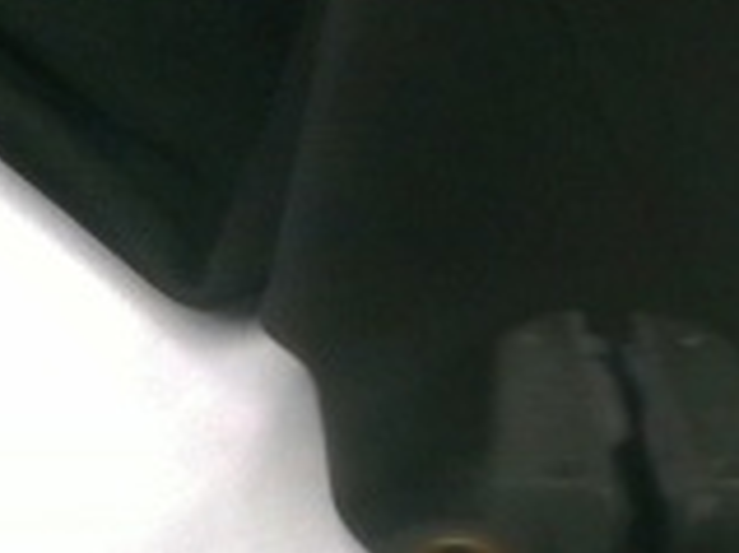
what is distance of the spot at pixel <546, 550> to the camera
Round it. 7 centimeters
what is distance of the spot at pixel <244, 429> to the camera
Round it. 11 centimeters
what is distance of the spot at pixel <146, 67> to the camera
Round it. 13 centimeters
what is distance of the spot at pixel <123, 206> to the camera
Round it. 12 centimeters
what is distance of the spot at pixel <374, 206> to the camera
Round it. 9 centimeters
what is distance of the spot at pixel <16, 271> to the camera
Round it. 12 centimeters
